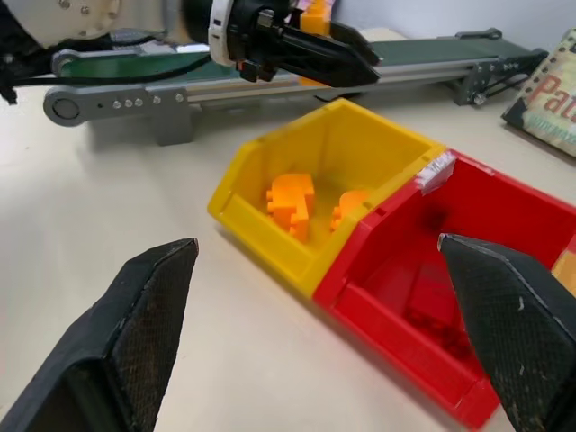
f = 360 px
Q: Give me the depth of point (x=374, y=138).
A: 13.1 inches.
Q: distance from camera to point (x=132, y=308)?
A: 2.5 inches.
Q: distance camera point (x=438, y=382)
A: 7.4 inches.
Q: which one closer to camera, point (x=488, y=248) or point (x=95, y=185)?
A: Point (x=488, y=248).
Q: Please determine how far apart point (x=488, y=248) and point (x=132, y=308) are.
A: 3.1 inches.
Q: Tell me the depth offset from point (x=391, y=206) to point (x=238, y=188).
A: 1.7 inches.
Q: Point (x=391, y=206) and point (x=238, y=188): distance?
A: 4.6 inches.
Q: distance from point (x=438, y=382) to point (x=374, y=138)?
A: 8.6 inches.
